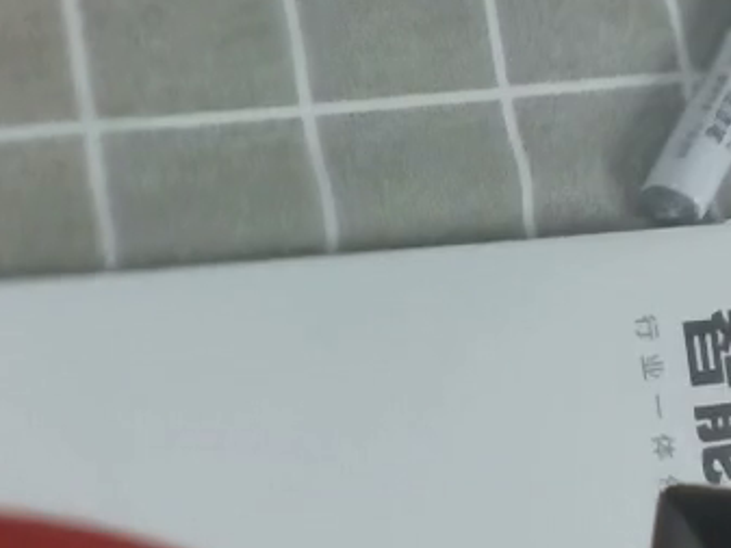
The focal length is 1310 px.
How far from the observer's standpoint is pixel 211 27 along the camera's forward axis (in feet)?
0.932

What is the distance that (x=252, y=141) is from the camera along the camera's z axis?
0.282 m

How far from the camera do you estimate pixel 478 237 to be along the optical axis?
295 millimetres

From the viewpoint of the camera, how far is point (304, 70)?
289 mm

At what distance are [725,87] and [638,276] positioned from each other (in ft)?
0.157

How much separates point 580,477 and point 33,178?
0.434 feet

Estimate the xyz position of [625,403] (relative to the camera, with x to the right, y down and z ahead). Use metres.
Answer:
(0.057, 0.029, 0.295)

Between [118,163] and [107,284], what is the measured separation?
0.027 meters

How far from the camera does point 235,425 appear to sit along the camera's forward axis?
26.4cm

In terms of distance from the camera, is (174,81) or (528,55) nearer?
(174,81)

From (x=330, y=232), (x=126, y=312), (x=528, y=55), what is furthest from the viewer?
(x=528, y=55)

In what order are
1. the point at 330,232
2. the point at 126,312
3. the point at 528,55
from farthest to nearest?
the point at 528,55, the point at 330,232, the point at 126,312

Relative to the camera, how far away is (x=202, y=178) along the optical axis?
27.6 centimetres

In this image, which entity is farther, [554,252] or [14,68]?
[554,252]

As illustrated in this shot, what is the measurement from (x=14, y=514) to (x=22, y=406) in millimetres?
21

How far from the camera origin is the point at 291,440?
0.267m

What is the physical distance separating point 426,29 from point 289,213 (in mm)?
56

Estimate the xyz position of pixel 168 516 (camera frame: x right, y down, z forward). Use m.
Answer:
(-0.039, 0.048, 0.255)

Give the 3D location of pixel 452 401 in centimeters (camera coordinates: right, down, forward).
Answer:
(1.8, 2.7, 28.1)

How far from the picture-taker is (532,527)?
11.09 inches

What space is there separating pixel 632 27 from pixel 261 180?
10.1cm

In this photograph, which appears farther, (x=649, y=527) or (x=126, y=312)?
(x=649, y=527)

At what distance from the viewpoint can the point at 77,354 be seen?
0.255 metres
